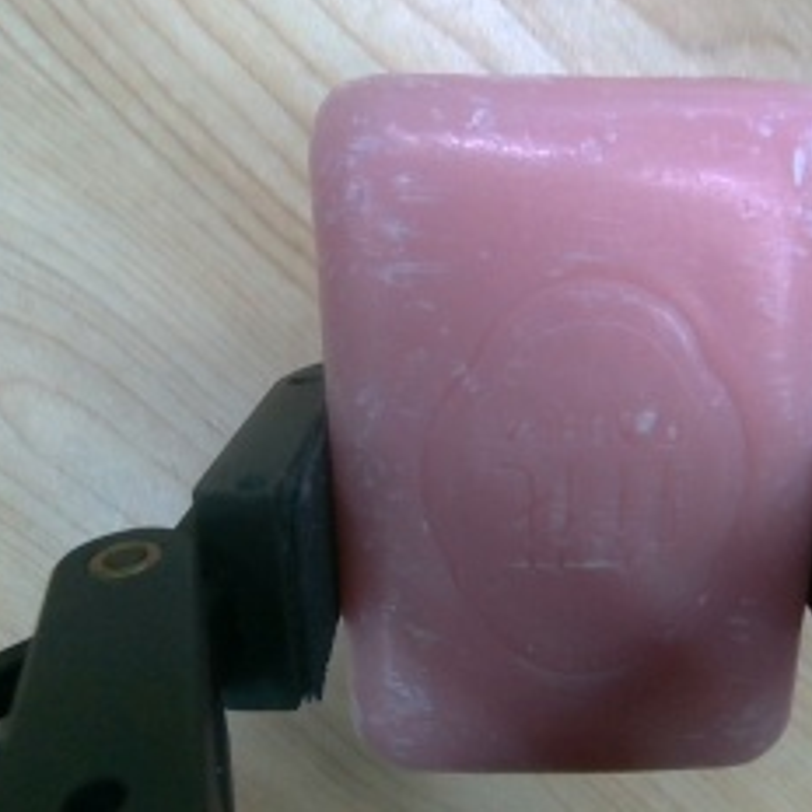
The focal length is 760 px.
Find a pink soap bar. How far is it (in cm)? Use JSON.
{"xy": [586, 229], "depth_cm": 6.5}
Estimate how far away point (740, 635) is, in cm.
7.7
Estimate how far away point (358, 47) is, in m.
0.112
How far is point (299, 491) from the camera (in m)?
0.069
